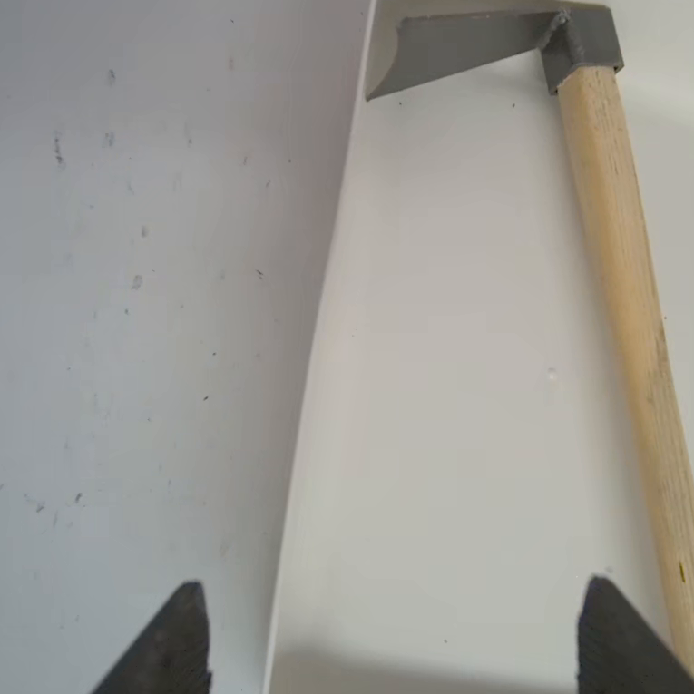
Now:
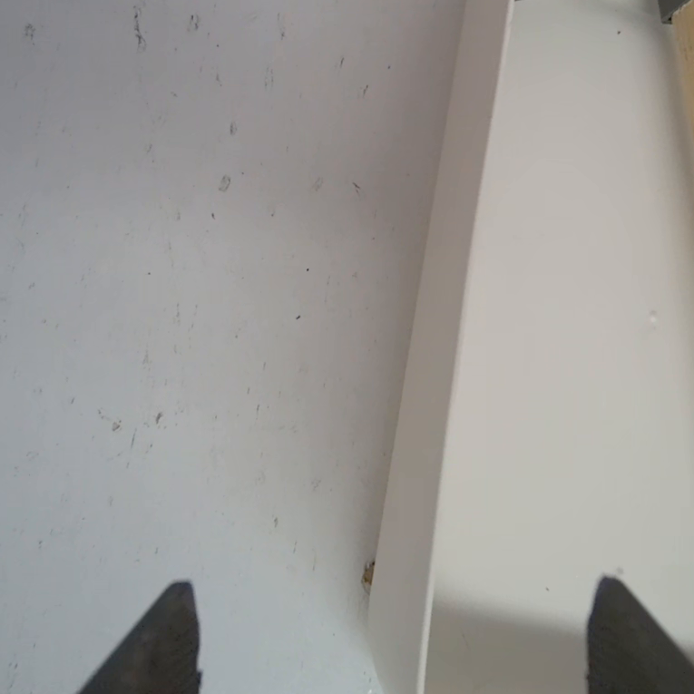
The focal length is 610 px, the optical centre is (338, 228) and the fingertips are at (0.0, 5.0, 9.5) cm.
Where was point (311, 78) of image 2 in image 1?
[216, 179]
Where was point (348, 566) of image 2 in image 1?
[252, 625]
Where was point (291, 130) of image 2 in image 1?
[198, 227]
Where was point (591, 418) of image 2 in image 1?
[483, 477]
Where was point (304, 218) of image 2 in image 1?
[211, 306]
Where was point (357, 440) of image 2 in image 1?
[261, 507]
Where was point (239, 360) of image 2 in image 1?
[151, 441]
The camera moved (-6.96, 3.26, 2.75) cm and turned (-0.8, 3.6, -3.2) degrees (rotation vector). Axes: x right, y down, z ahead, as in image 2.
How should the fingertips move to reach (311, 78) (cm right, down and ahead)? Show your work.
Match in image 1: (216, 179)
Lens distortion: small
With the camera's turn undone = (216, 179) rotated by (0.8, -3.6, 3.2) degrees = (179, 162)
Disparity in x = 179 − 311 = -132 px
Pixels from centre = 179 − 338 = -159 px
Depth = (focal length × move right − pixels from centre × move ahead) / disparity = (610 × (-6.96) − (-159) × 2.75) / (-132) = (-4245.6 − (-437.25)) / (-132) = -3808.35 / (-132) = 28.9 cm
Right of the camera ≈ -1.3 cm
Down from the camera ≈ -6.7 cm
Offset = (right, down, depth) − fingertips = (-1.3, -6.7, 28.9) − (0.0, 5.0, 9.5) = (-1.3, -11.7, 19.4) cm
Between the fingers? no
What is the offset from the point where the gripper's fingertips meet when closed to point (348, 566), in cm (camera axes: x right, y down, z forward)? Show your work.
Match in image 1: (252, 625)
Lens distortion: small
With the camera's turn undone = (252, 625) rotated by (0.8, -3.6, 3.2) degrees = (191, 611)
Disparity in x = 191 − 348 = -157 px
Pixels from centre = 191 − 338 = -147 px
Depth = (focal length × move right − pixels from centre × move ahead) / disparity = (610 × (-6.96) − (-147) × 2.75) / (-157) = (-4245.6 − (-404.25)) / (-157) = -3841.35 / (-157) = 24.5 cm
Right of the camera ≈ 0.4 cm
Down from the camera ≈ 12.7 cm
Offset = (right, down, depth) − fingertips = (0.4, 12.7, 24.5) − (0.0, 5.0, 9.5) = (0.4, 7.7, 15.0) cm
Between the fingers? no
